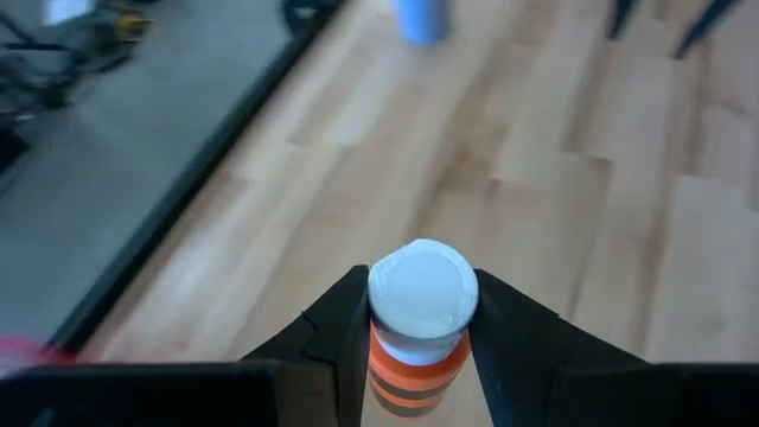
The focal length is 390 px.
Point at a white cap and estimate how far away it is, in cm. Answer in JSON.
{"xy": [422, 279], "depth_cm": 9.3}
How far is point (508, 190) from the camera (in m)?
0.319
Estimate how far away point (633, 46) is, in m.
0.365
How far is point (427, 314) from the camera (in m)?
0.088
